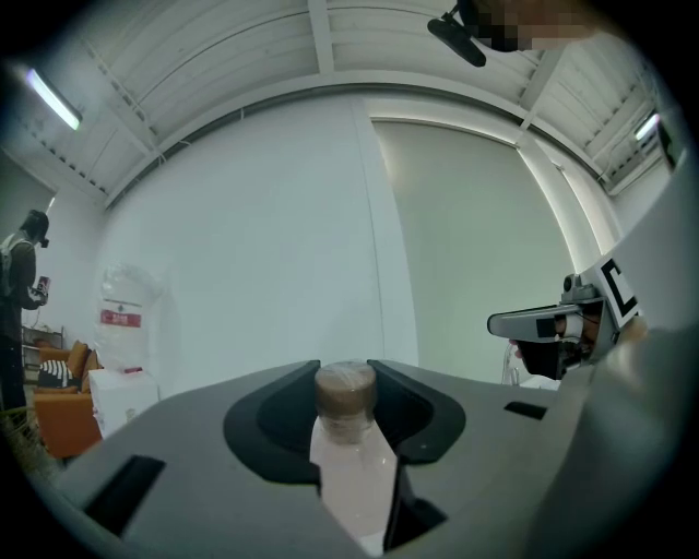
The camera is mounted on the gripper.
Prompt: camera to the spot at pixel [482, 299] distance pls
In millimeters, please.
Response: Approx. 625 millimeters

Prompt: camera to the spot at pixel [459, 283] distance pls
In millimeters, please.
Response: Approx. 650 millimeters

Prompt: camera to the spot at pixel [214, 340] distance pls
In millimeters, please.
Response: Approx. 461 millimeters

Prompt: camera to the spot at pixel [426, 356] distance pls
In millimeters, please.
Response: Approx. 577 millimeters

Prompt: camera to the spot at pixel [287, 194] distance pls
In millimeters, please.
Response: Approx. 597 millimeters

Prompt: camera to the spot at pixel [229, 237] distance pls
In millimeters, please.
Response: Approx. 564 millimeters

